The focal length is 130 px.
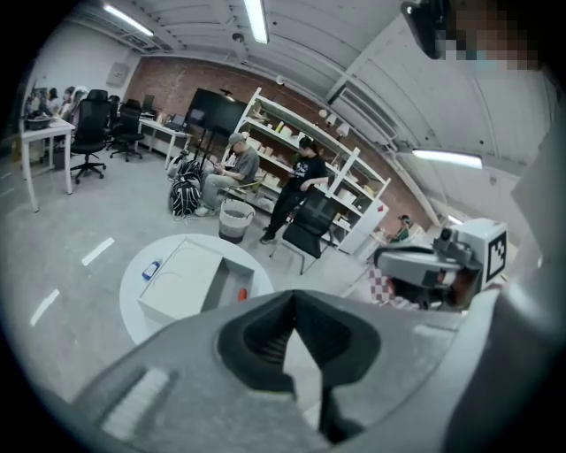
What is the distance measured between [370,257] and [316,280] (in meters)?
2.441

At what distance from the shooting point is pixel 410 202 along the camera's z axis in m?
3.313

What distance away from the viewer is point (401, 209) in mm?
3391

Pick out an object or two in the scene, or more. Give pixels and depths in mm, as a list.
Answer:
- box [181,281]: 274 mm
- bin [233,221]: 1317 mm
- screwdriver [240,294]: 390 mm

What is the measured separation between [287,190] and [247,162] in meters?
0.654

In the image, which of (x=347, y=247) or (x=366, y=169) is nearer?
(x=366, y=169)

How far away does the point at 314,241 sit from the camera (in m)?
1.705

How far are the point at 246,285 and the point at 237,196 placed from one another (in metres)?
2.355

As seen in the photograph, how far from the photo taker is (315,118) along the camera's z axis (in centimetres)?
233.4

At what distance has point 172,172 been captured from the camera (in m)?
1.886

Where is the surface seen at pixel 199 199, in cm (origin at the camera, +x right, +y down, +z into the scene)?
(-120.8, -33.7, 157.2)

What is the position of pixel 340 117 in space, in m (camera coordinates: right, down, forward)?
(1.049, -2.209, 2.205)

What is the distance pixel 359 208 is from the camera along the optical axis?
106.81 inches

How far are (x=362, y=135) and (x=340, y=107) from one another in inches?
32.17

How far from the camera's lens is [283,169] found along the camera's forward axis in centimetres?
268.0

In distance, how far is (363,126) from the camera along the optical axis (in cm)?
207.5

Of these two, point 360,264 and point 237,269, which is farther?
point 360,264

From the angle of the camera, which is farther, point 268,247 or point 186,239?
point 268,247
